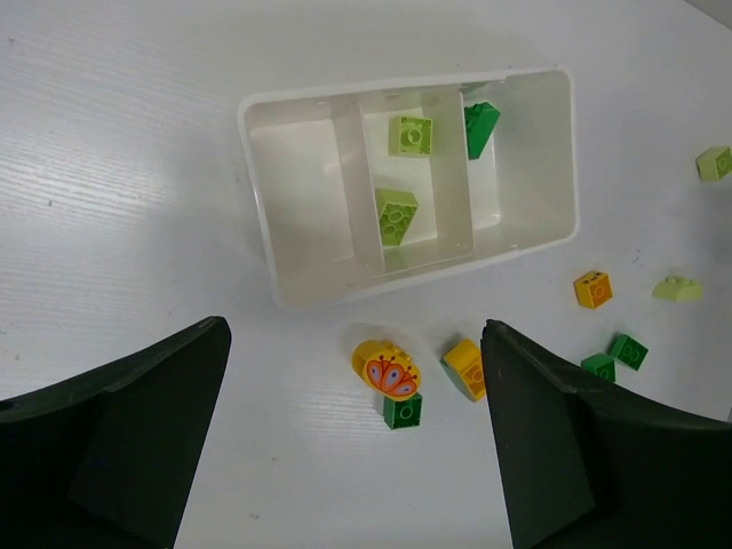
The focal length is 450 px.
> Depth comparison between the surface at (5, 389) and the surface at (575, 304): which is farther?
The surface at (575, 304)
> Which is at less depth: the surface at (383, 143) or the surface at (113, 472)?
The surface at (113, 472)
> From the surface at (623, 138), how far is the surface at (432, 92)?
About 29.4 centimeters
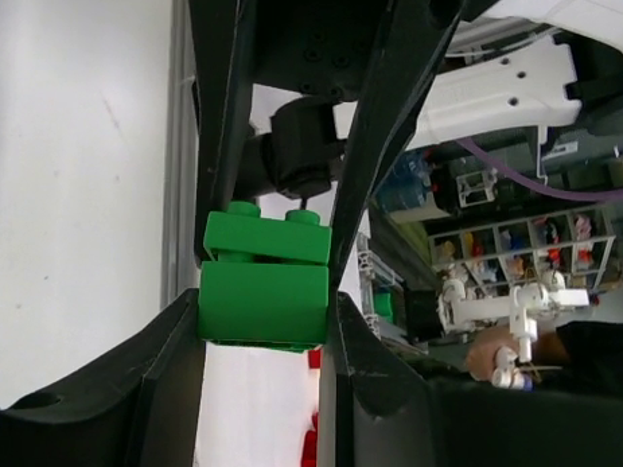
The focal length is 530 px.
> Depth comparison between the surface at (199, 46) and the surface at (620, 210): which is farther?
The surface at (620, 210)
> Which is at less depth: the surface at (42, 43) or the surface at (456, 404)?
The surface at (456, 404)
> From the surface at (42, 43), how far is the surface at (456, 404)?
About 42.1 centimeters
